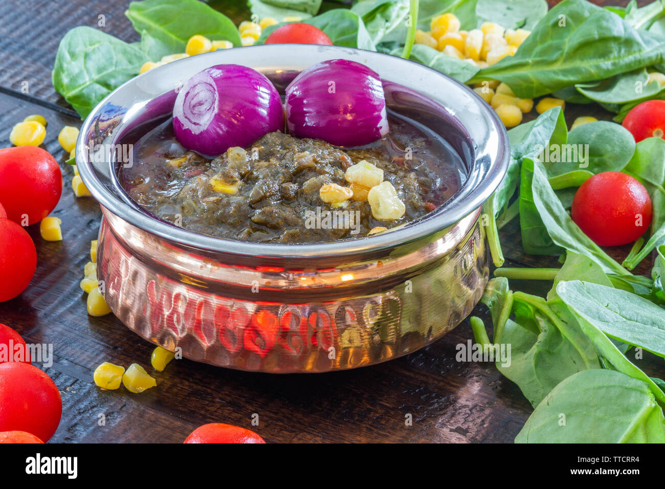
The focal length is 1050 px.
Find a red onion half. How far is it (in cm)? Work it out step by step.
Position in the image: (226, 110)
Endpoints: (173, 123), (279, 96)
Size in pixels = √((279 − 173)² + (123 − 96)²) = 109 px
Physical size ≈ 3.9 cm
Depth = focal length × physical size / size in pixels = 1050 × 3.9 / 109 = 37.6 cm
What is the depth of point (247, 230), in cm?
33.5
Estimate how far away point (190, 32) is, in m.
0.495
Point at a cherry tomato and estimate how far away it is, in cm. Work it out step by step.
Position in the image: (612, 209)
Endpoints: (572, 201), (651, 216)
Size in pixels = √((651 − 572)² + (216 − 201)²) = 80 px
Physical size ≈ 3.0 cm
Depth = focal length × physical size / size in pixels = 1050 × 3.0 / 80 = 39.4 cm
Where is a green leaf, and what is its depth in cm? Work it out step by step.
Position in the image: (92, 66)
Endpoints: (54, 87), (133, 46)
Size in pixels = √((133 − 54)² + (87 − 46)²) = 89 px
Physical size ≈ 3.8 cm
Depth = focal length × physical size / size in pixels = 1050 × 3.8 / 89 = 44.8 cm
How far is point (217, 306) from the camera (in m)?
0.327
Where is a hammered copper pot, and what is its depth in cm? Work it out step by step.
Position in the image: (295, 278)
Endpoints: (99, 244), (481, 230)
Size in pixels = √((481 − 99)² + (244 − 230)²) = 382 px
Physical size ≈ 12.1 cm
Depth = focal length × physical size / size in pixels = 1050 × 12.1 / 382 = 33.3 cm
